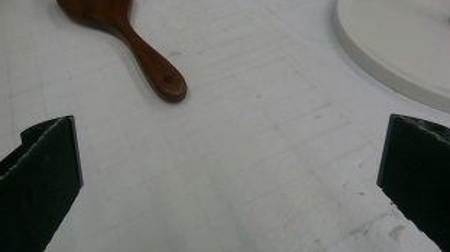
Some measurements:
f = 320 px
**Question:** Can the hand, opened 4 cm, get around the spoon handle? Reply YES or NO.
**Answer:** YES

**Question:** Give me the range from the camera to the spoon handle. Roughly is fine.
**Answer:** I'd estimate 23 cm.

